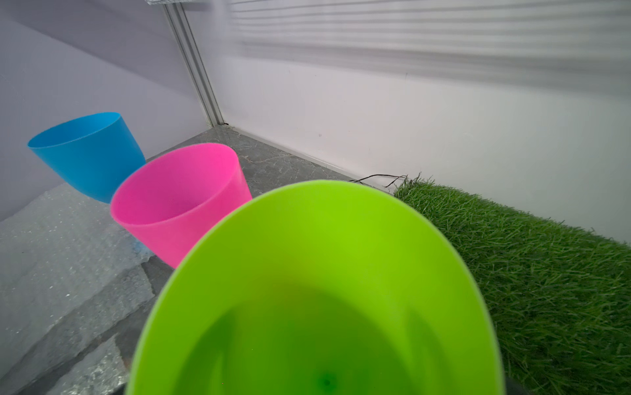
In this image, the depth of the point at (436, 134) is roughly 30.4 centimeters.
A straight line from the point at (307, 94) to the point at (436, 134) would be 23.5 centimeters long.
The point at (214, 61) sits 54.9 centimeters from the camera.
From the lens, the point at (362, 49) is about 31.6 centimeters away.
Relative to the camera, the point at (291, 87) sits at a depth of 43.4 centimeters.
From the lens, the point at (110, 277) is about 29.5 centimeters away.
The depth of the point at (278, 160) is 47.7 centimeters.
